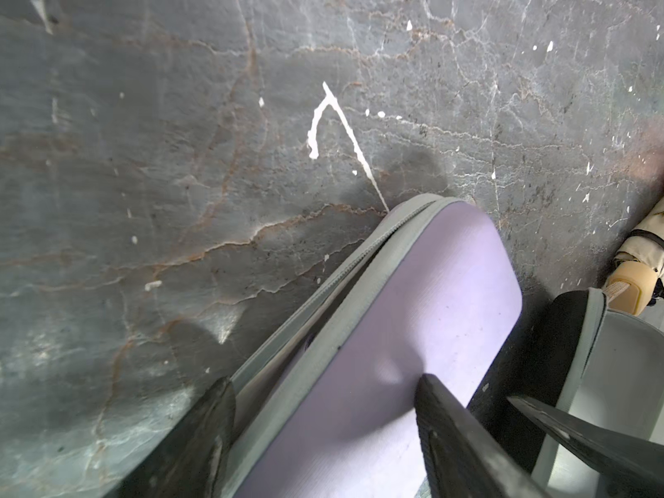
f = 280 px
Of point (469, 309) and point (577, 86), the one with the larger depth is point (577, 86).
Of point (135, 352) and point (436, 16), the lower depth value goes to point (135, 352).
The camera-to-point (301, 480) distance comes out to 3.4 inches.
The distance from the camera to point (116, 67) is 2.7 inches.
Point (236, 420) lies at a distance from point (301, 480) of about 1.0 inches.
